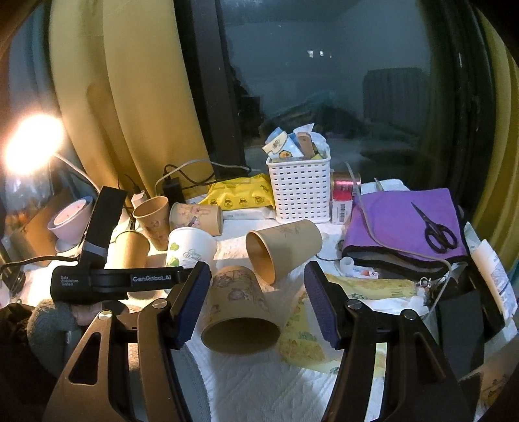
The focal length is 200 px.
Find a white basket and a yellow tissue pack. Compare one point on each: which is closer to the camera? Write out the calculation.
White basket: pixel (300, 183), depth ~ 30.8 cm
Yellow tissue pack: pixel (240, 192), depth ~ 36.2 cm
Compare the depths: 30.8 < 36.2
Closer to the camera: white basket
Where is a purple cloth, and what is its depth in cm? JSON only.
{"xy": [395, 223], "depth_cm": 24.6}
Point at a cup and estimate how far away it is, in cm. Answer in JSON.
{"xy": [240, 326], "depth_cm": 18.4}
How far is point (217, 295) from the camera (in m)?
0.177
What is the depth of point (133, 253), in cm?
26.8
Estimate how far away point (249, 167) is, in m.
0.440
